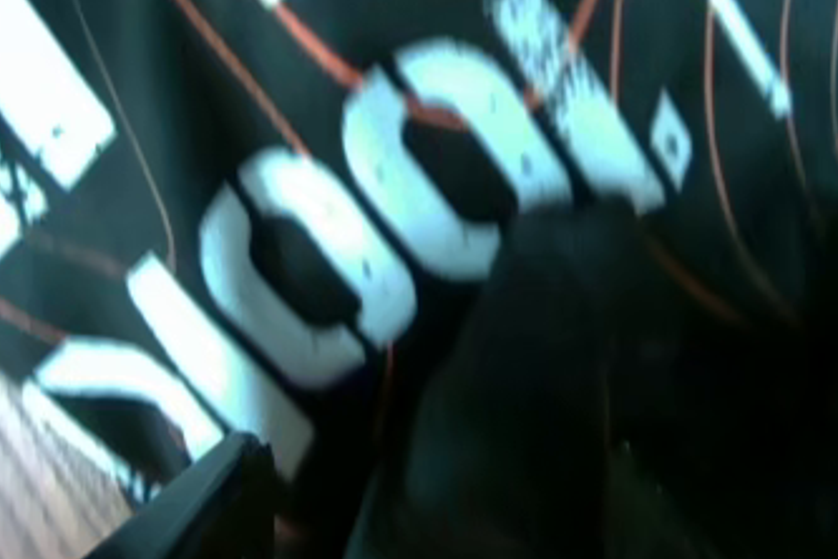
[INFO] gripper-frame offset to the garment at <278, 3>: Left by 1.8 cm, then up by 5.1 cm, then forward by 2.2 cm
